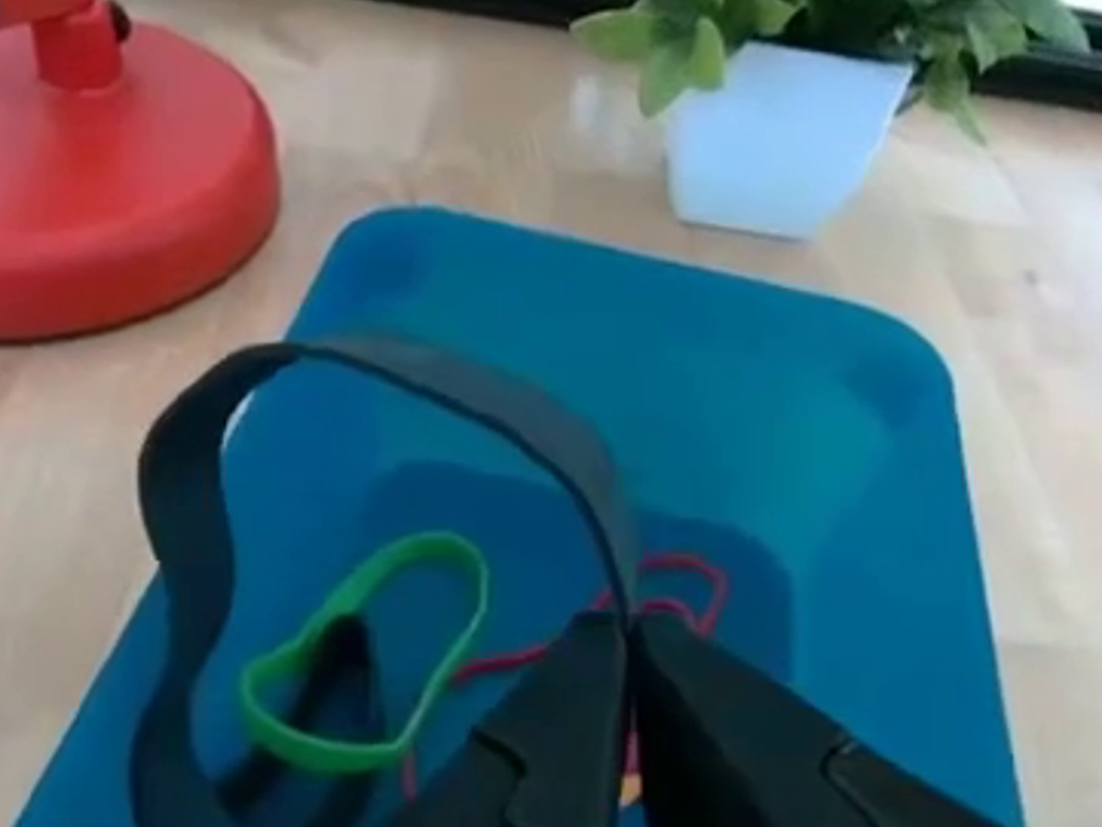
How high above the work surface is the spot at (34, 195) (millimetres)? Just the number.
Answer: 26
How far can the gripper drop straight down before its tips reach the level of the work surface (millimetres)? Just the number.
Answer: 96
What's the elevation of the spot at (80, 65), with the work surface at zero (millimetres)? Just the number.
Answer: 36
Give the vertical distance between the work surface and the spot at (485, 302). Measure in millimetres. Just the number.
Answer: 48
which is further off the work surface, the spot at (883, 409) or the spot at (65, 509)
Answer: spot at (883, 409)
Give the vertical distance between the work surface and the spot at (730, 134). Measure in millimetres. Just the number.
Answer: 41
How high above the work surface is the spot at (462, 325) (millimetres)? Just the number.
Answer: 41
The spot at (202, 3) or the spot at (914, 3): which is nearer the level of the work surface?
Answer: spot at (202, 3)
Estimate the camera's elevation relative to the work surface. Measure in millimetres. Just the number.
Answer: 186
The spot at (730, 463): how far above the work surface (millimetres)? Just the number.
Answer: 16
